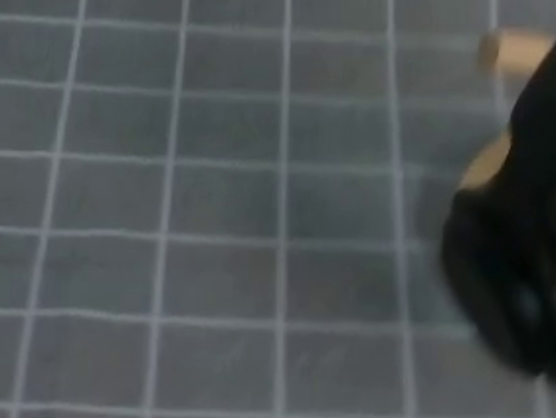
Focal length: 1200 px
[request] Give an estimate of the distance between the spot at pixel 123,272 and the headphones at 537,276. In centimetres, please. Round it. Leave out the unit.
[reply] 19
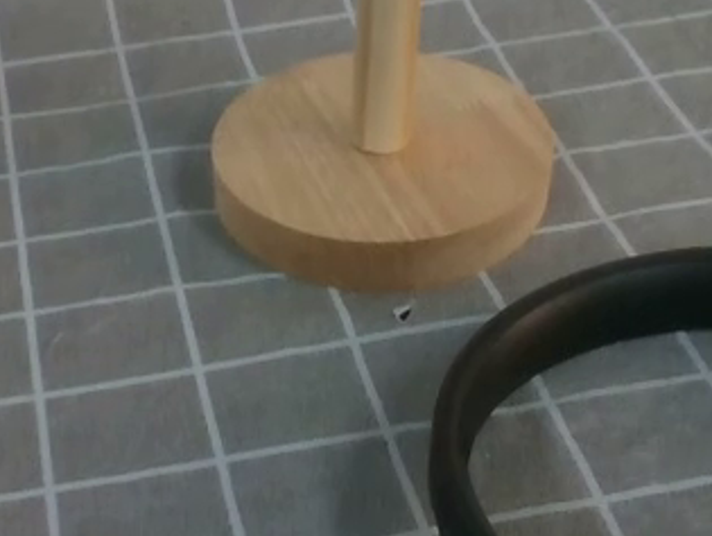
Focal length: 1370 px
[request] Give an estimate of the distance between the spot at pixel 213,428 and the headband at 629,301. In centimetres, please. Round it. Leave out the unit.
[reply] 13
